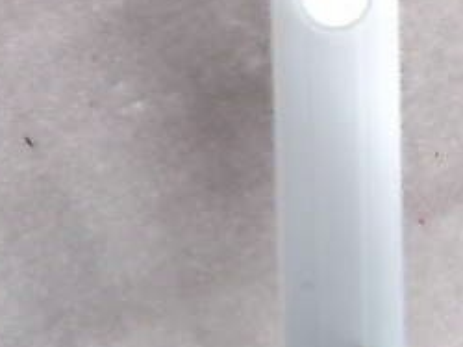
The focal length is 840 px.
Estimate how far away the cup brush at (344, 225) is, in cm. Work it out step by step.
Actual size ≈ 1.7 cm
Opposite edges: (278, 227), (402, 224)
Apparent size = √((402 - 278)² + (227 - 224)²) = 124 px
Depth = focal length × actual size / apparent size = 840 × 1.7 / 124 = 11.5 cm
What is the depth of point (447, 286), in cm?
32.3
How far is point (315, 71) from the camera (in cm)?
11.5
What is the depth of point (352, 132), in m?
0.115
